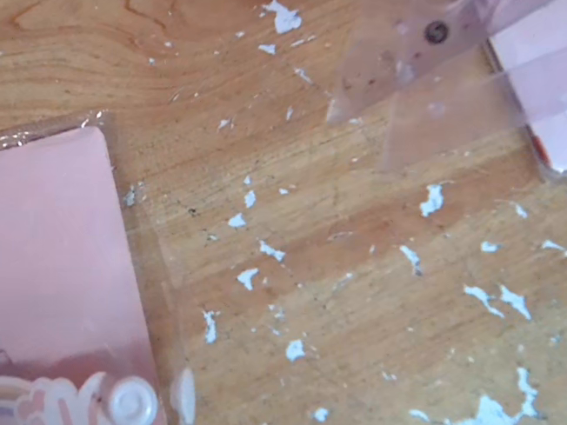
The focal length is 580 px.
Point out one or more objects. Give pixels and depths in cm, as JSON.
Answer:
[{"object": "ruler set pouch", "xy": [35, 287], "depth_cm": 15.4}, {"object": "white snap", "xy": [131, 410], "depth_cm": 15.0}]

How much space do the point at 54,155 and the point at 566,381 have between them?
0.514ft

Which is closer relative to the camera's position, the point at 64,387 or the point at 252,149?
the point at 64,387

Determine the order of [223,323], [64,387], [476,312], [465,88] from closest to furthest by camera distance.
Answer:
[64,387]
[223,323]
[476,312]
[465,88]

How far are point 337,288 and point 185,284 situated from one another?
44 mm

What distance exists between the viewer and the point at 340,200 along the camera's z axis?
191 millimetres

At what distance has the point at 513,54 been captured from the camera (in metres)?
0.224

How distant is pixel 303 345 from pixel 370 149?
0.064m

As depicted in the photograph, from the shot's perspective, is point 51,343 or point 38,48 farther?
point 38,48

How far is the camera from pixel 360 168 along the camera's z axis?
0.197m

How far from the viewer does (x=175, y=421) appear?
0.153m

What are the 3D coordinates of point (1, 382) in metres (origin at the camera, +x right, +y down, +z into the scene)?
(-0.074, 0.043, 0.142)

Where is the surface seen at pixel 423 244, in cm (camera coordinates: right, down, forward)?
(3.9, 0.9, 19.2)

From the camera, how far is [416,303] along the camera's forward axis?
0.185 meters

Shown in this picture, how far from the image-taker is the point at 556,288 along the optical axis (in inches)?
7.79

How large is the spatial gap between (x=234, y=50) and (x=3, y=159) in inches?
3.33

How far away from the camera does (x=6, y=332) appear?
0.485ft

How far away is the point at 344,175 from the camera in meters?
0.194
